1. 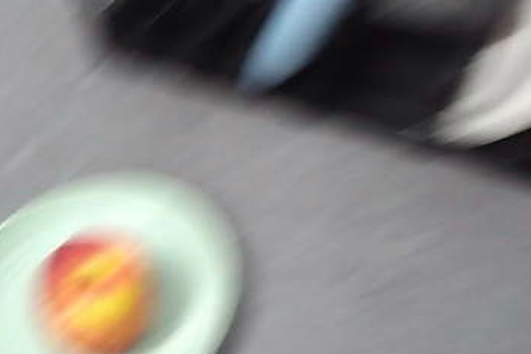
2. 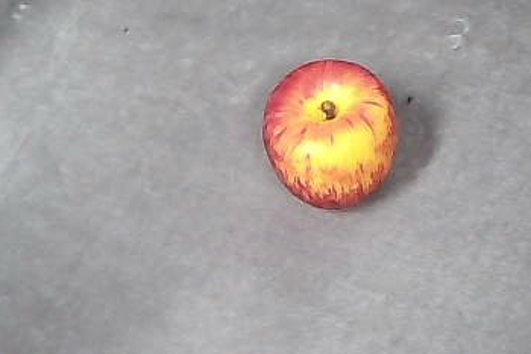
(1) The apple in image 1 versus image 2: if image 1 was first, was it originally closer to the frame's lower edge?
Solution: yes
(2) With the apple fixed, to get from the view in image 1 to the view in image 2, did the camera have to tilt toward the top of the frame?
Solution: no
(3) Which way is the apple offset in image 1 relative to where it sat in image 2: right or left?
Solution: left
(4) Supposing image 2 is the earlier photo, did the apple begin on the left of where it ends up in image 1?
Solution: no
